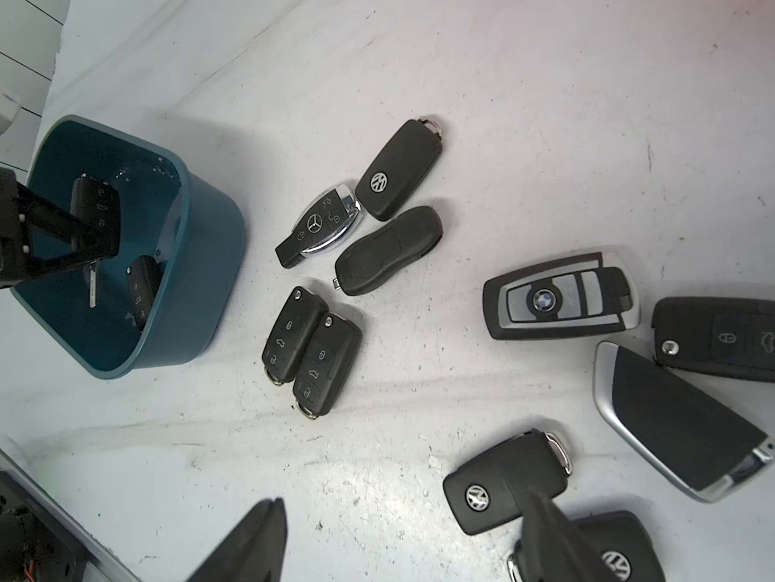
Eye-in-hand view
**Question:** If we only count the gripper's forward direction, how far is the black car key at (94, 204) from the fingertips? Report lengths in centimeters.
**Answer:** Around 25.4 cm.

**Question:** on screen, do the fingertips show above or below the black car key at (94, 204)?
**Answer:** Below.

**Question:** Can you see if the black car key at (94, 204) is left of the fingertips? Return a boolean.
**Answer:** True

